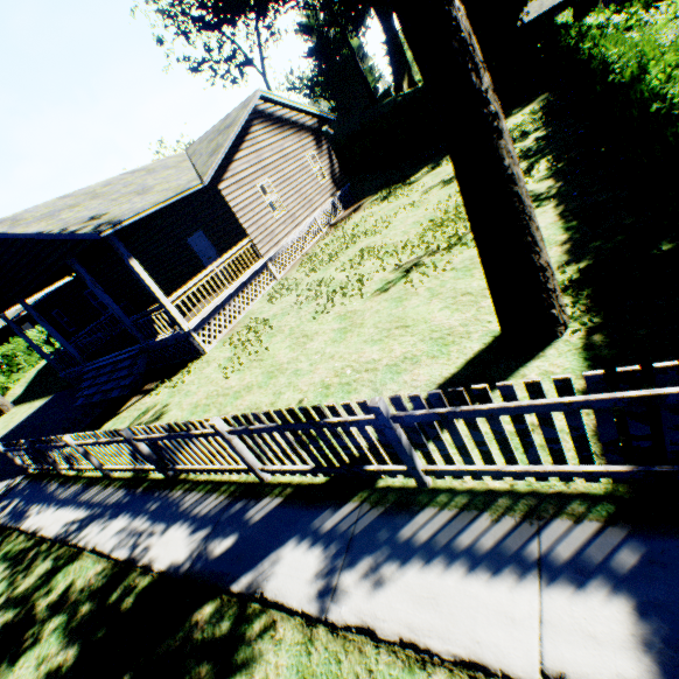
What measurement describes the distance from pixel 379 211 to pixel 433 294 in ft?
33.1

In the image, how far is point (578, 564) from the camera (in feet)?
9.15

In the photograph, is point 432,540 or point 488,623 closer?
point 488,623

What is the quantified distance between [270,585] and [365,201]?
20.0 m

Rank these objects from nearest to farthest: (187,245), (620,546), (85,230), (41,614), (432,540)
(620,546), (432,540), (41,614), (85,230), (187,245)

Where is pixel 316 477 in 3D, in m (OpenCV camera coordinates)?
(-0.31, 1.87, 5.03)

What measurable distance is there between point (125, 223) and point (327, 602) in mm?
10586

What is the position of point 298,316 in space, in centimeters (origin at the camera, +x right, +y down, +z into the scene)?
(-119, -66, 1075)

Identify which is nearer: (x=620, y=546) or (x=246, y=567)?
(x=620, y=546)

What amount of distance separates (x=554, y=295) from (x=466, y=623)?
3.78 meters

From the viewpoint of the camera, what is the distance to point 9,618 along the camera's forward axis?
564 centimetres

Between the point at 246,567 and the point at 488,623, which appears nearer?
the point at 488,623

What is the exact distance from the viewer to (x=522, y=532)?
315cm

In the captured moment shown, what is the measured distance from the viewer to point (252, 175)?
51.6 ft

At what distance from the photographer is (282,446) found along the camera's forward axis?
4.77 metres

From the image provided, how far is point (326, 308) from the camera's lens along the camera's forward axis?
1011 centimetres

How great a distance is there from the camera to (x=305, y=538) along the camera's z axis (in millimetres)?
4188

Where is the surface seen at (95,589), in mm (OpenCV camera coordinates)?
(-3460, 3539, 5223)

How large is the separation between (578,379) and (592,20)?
16.1 meters

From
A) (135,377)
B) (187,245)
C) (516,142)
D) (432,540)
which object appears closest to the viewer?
(432,540)

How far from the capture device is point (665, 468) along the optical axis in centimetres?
284

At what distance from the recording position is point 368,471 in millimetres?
4338

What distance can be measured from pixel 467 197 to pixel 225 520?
17.0ft
